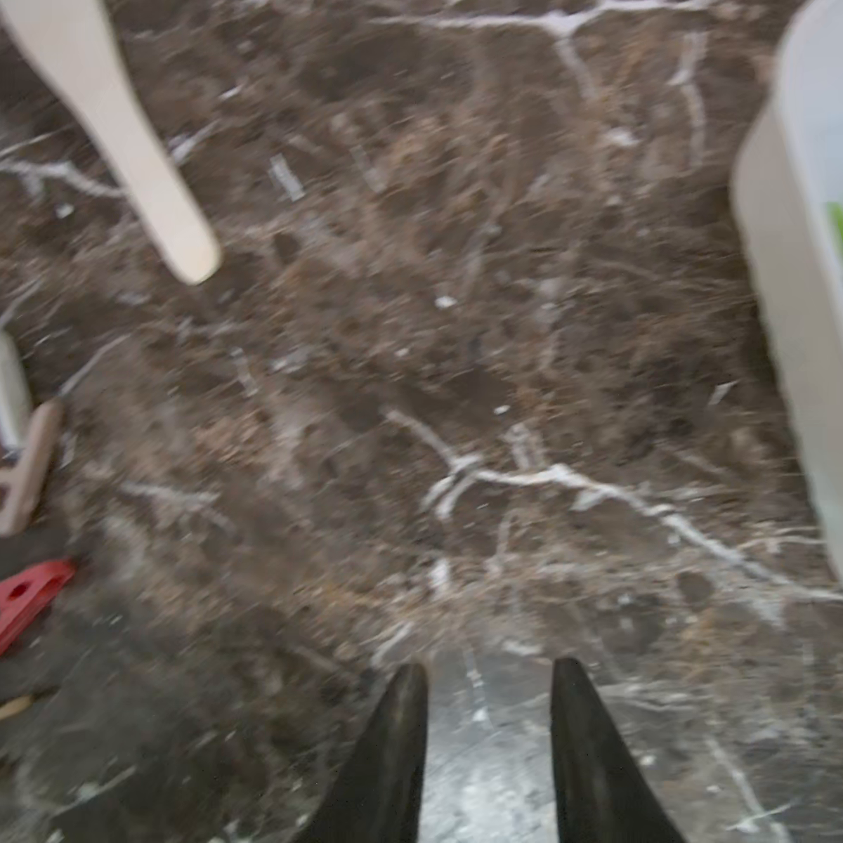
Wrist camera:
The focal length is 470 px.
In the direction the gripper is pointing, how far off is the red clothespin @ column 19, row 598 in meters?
approx. 0.092 m
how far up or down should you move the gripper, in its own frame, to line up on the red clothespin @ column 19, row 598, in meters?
down 0.075 m
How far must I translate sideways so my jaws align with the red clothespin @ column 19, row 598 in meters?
left 0.212 m
